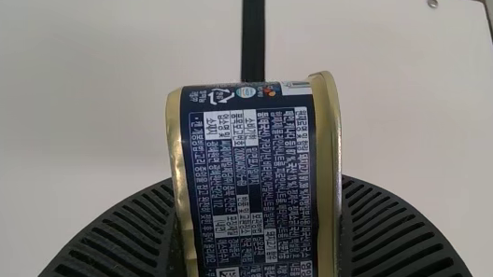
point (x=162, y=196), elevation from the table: 22cm
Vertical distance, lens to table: 33cm
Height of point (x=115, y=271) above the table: 24cm
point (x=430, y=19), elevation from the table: 0cm
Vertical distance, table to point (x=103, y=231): 23cm
